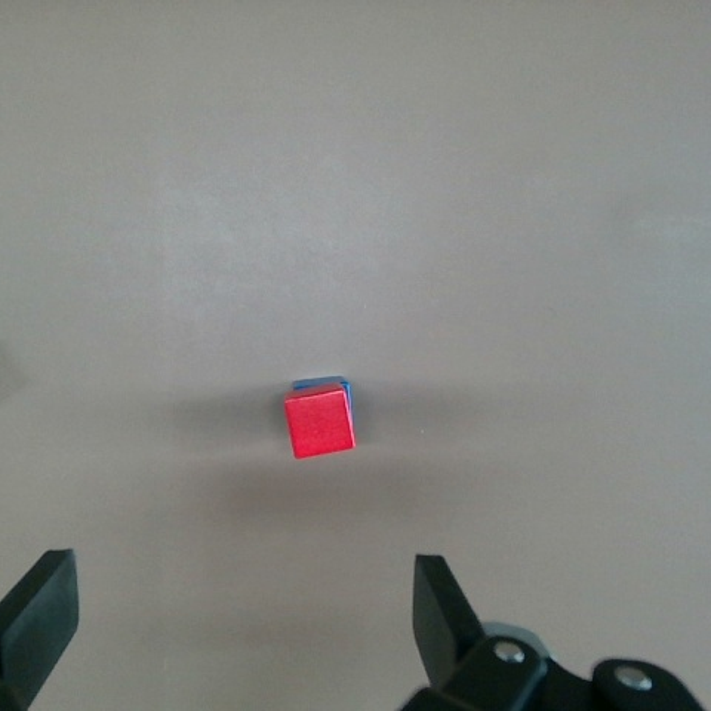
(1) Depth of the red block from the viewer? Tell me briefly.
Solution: The range from the camera to the red block is 45 centimeters.
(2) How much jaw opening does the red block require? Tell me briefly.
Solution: The breadth of the red block is about 5 centimeters.
